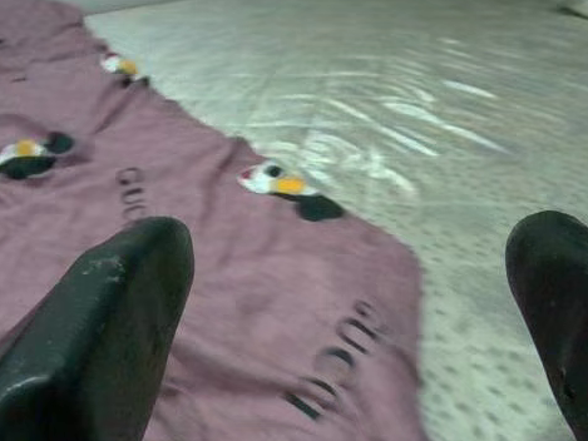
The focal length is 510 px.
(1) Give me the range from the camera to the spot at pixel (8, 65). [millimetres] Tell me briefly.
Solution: The depth of the spot at pixel (8, 65) is 873 millimetres.
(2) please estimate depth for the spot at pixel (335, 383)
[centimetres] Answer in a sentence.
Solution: The distance from the camera to the spot at pixel (335, 383) is 29.3 centimetres.
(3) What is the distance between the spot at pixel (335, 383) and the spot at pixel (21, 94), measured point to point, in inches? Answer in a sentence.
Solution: The real-world distance between the spot at pixel (335, 383) and the spot at pixel (21, 94) is approximately 27.4 inches.
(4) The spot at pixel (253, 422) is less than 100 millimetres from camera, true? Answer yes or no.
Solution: No.
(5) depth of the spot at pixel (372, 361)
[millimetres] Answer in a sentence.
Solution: The estimated depth of the spot at pixel (372, 361) from the camera is 303 millimetres.
